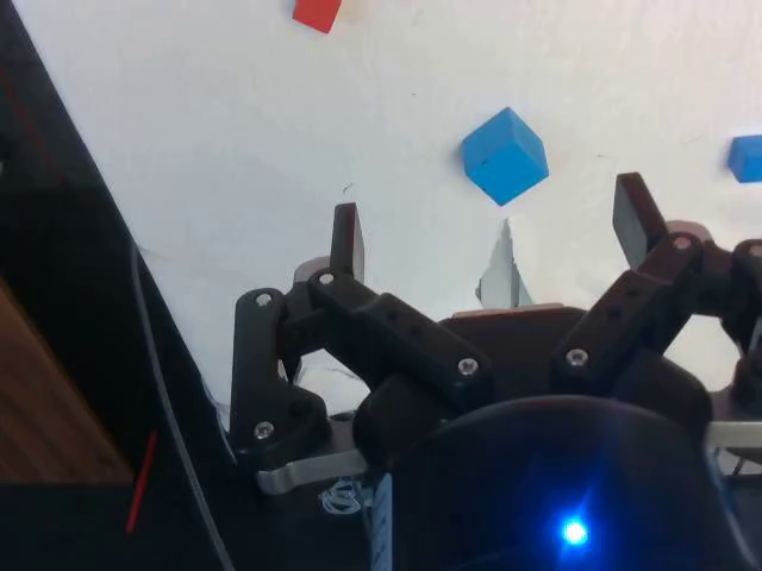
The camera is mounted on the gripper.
Toward the blue cube at 744,161: must the large blue block at 504,154 shift left or right in the frame?
1) left
2) right
2

Does the large blue block at 504,154 measure under 0.1 meters across?
1) No
2) Yes
2

